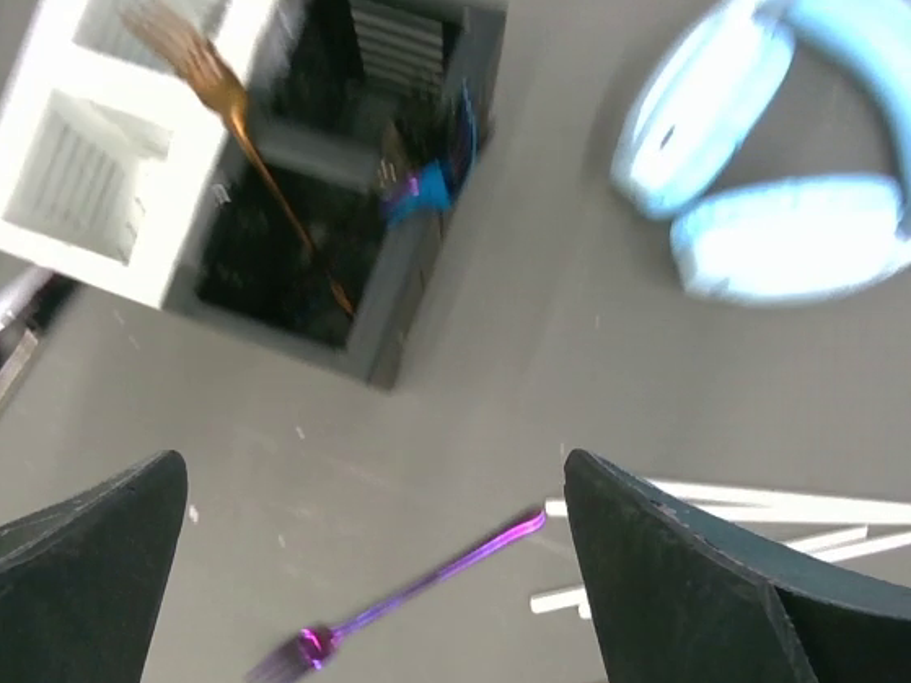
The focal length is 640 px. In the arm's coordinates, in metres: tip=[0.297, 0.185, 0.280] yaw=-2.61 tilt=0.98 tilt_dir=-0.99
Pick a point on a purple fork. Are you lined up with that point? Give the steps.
Purple fork: at (312, 647)
Spot straight below the gripper: (407, 452)
Error right in the image ≈ -0.060 m
Error up in the image ≈ -0.126 m
Image right, in the arm's axes = (cos(yaw), sin(yaw)) = (cos(-2.61), sin(-2.61)) = (-0.862, -0.507)
Image up, in the arm's axes = (-sin(yaw), cos(yaw)) = (0.507, -0.862)
Move = error right × image right + error up × image up = -0.060 × (-0.862, -0.507) + (-0.126) × (0.507, -0.862) = (-0.012, 0.139) m
Goal = tip + move = (0.297, 0.185) + (-0.012, 0.139) = (0.285, 0.324) m
Length of the move = √((-0.012)² + 0.139²) = 0.140 m
Lined up (within 0.02 m)? 0.140 ≥ 0.02, so no
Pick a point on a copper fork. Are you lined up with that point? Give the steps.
Copper fork: at (188, 62)
Spot straight below the gripper: (407, 452)
Error right in the image ≈ -0.085 m
Error up in the image ≈ 0.160 m
Image right, in the arm's axes = (cos(yaw), sin(yaw)) = (cos(-2.61), sin(-2.61)) = (-0.862, -0.507)
Image up, in the arm's axes = (-sin(yaw), cos(yaw)) = (0.507, -0.862)
Move = error right × image right + error up × image up = -0.085 × (-0.862, -0.507) + 0.160 × (0.507, -0.862) = (0.154, -0.095) m
Goal = tip + move = (0.297, 0.185) + (0.154, -0.095) = (0.451, 0.090) m
Length of the move = √(0.154² + (-0.095)²) = 0.181 m
Lined up (within 0.02 m)? 0.181 ≥ 0.02, so no
